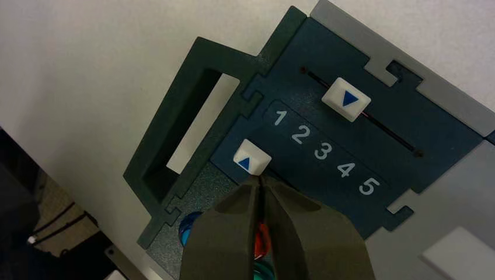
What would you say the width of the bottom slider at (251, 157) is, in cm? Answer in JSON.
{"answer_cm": 1.9}
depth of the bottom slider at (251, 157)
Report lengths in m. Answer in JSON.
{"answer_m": 0.139}
